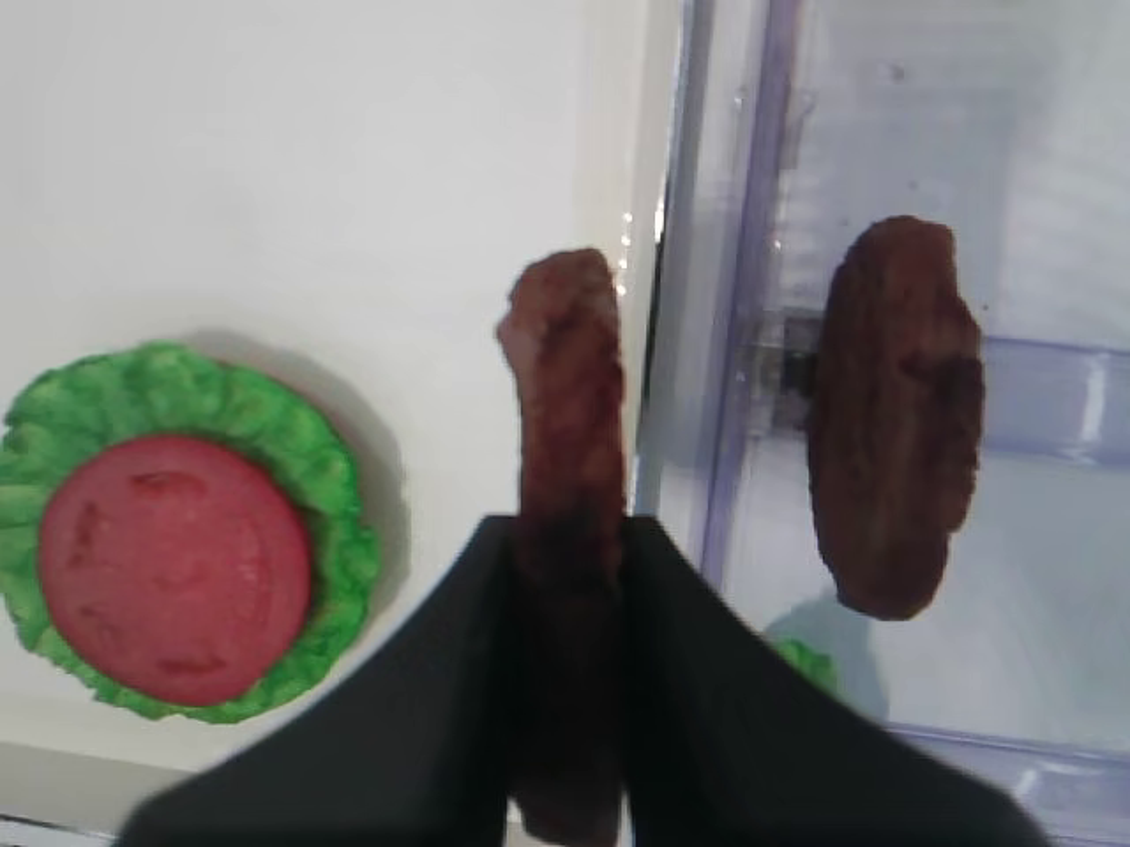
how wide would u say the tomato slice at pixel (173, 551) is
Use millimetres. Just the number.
79
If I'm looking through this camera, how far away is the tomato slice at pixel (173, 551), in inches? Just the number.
9.9
